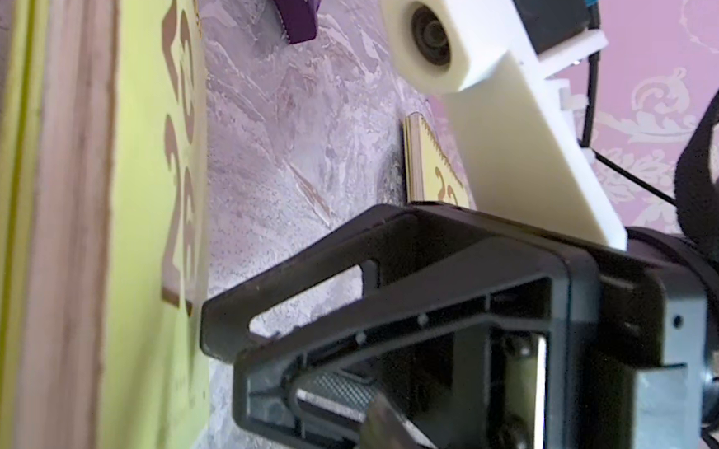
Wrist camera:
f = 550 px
Query: Tell me if point column 563, row 24 is farther away than point column 270, row 147. Write 1 for yes and 0 for no.
Result: 0
Query: Give the depth of point column 674, row 432 relative to the camera. I need it in centimetres.
Result: Depth: 15.3 cm.
Query: Tell me the distance from the viewpoint to point column 505, row 365. I need it in centimetres.
Result: 15.7 cm or so.
Query: Which of point column 467, row 134 or point column 616, row 323 is the shorter distance from the camera?
Result: Point column 616, row 323 is the nearer one.
Query: Estimate how far from the lens point column 504, row 230 is. I need it in centimetres.
Result: The camera is 17.2 cm from point column 504, row 230.
